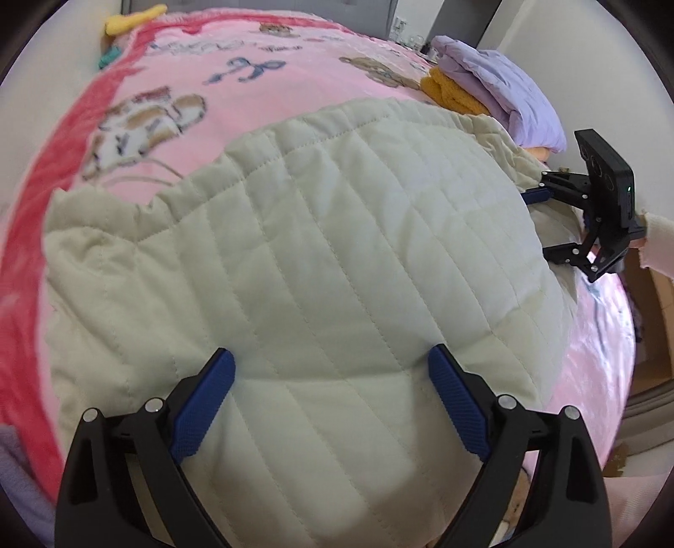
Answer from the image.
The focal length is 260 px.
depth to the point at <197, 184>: 138 millimetres
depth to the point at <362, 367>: 116 millimetres
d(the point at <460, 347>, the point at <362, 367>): 53 millimetres
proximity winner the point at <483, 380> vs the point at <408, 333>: the point at <483, 380>
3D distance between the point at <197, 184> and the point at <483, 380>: 181 millimetres
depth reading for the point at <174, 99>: 244 millimetres
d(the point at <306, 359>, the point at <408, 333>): 50 millimetres
